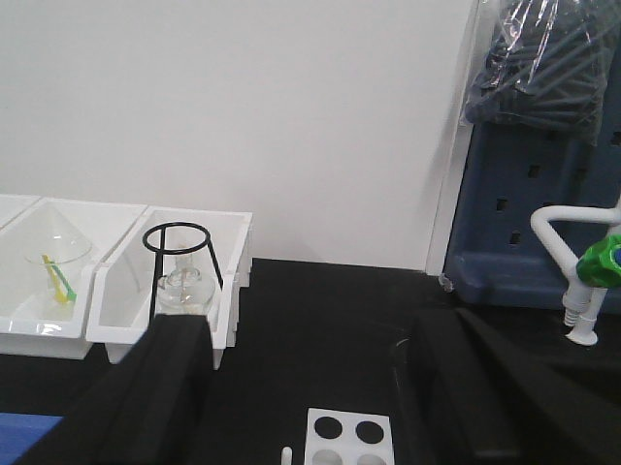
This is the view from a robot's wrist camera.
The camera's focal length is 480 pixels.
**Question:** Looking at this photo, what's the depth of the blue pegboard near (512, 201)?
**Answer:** It's 734 millimetres away.

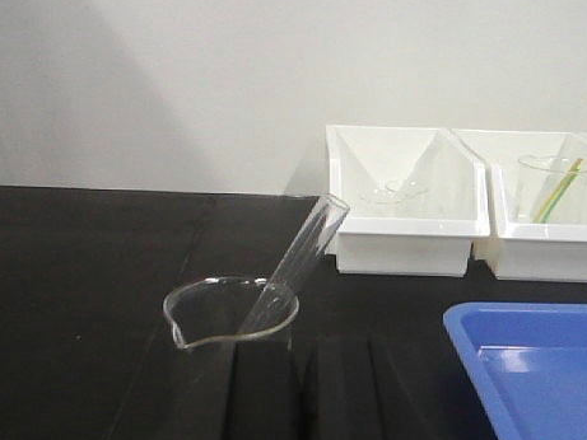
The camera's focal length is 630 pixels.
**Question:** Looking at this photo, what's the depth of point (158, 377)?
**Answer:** It's 463 millimetres away.

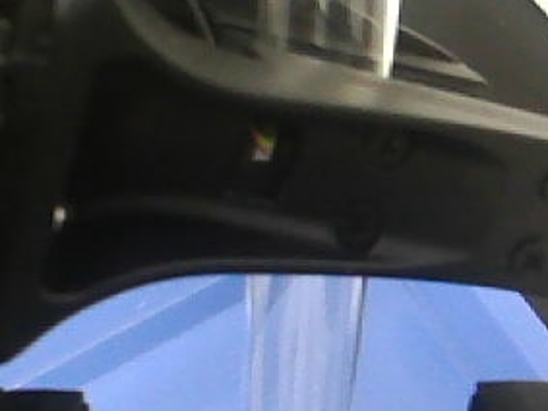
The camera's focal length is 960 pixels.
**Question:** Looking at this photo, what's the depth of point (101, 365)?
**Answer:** It's 371 millimetres away.

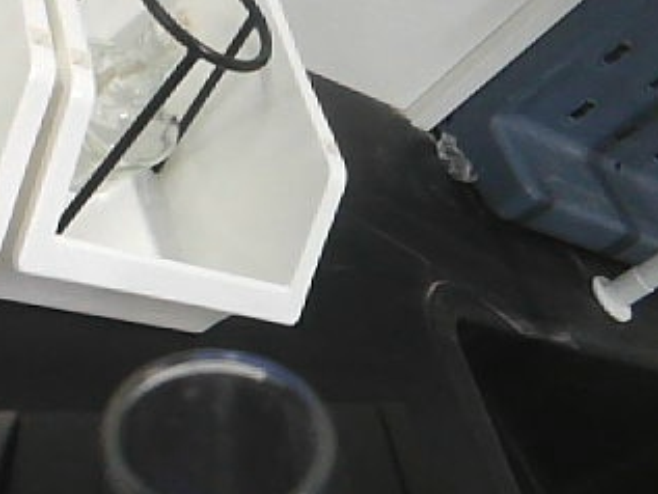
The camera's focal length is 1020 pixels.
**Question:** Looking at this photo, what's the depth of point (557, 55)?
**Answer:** It's 824 millimetres away.

